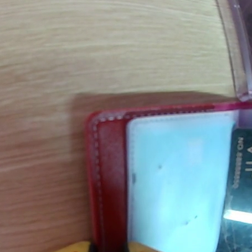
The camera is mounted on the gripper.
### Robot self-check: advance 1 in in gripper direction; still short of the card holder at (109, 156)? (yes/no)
No

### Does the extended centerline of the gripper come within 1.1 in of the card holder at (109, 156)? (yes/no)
No

